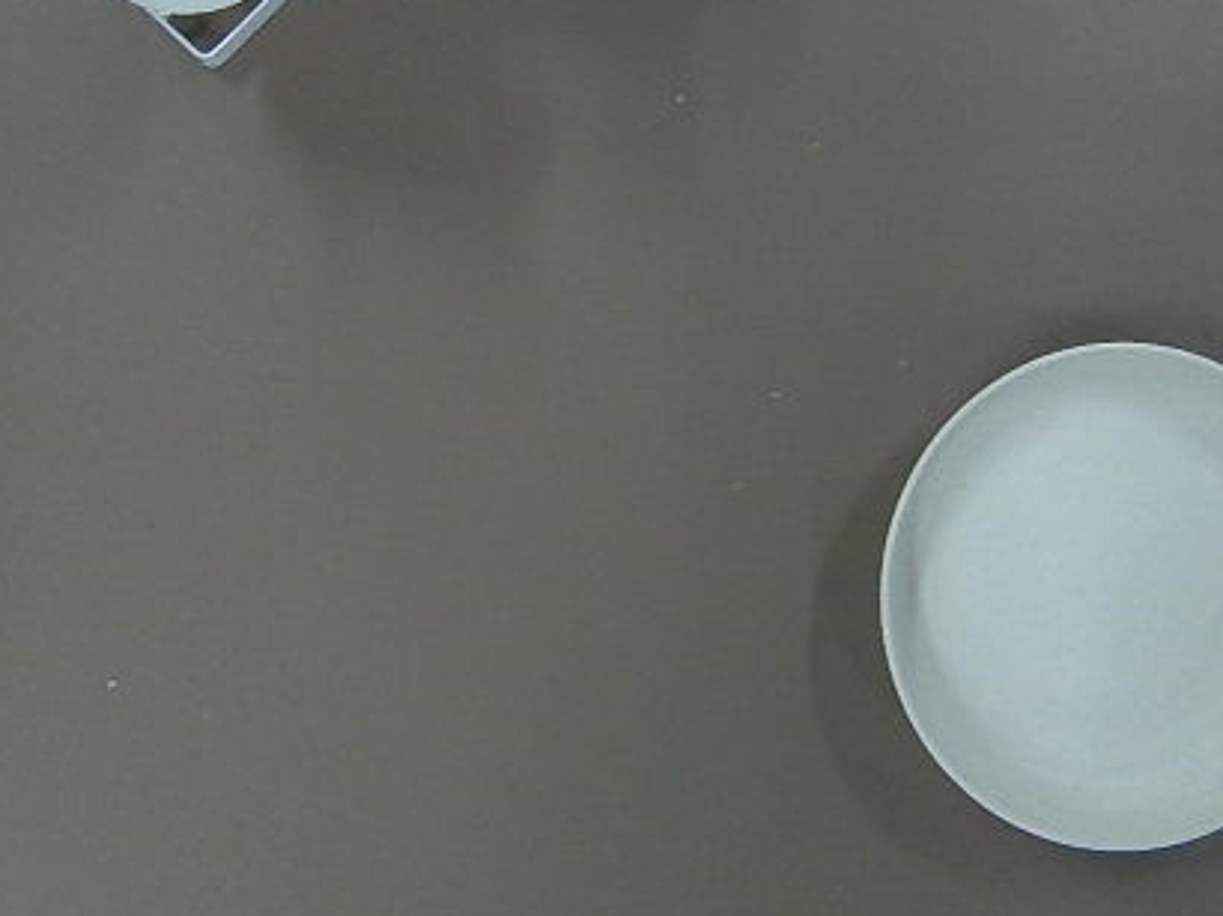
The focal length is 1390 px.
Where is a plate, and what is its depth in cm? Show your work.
Pixel: (1120, 583)
Endpoints: (1121, 344), (1121, 848)
Size in pixels = 848 - 344 = 504 px
Real size ≈ 19.1 cm
Distance = focal length × real size / size in pixels = 1390 × 19.1 / 504 = 52.7 cm
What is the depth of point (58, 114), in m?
0.532
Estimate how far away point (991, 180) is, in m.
0.568
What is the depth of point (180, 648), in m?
0.518
